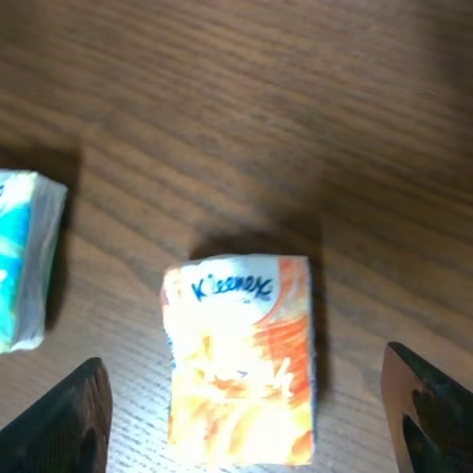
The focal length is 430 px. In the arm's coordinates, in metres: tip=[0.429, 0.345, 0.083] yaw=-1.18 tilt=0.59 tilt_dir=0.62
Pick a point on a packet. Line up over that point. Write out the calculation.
Packet: pixel (237, 297)
Where the gripper would land: (259, 357)
Offset right in the image ≈ -0.007 m
Offset up in the image ≈ 0.020 m
Image right, in the arm's axes = (cos(yaw), sin(yaw)) = (cos(-1.18), sin(-1.18)) = (0.381, -0.925)
Image up, in the arm's axes = (-sin(yaw), cos(yaw)) = (0.925, 0.381)
Move = offset right × image right + offset up × image up = -0.007 × (0.381, -0.925) + 0.020 × (0.925, 0.381) = (0.016, 0.014) m
New position = tip + move = (0.429, 0.345) + (0.016, 0.014) = (0.445, 0.359) m
Distance to move = √(0.016² + 0.014²) = 0.021 m
Lined up already (within 0.02 m)? 0.021 ≥ 0.02, so no
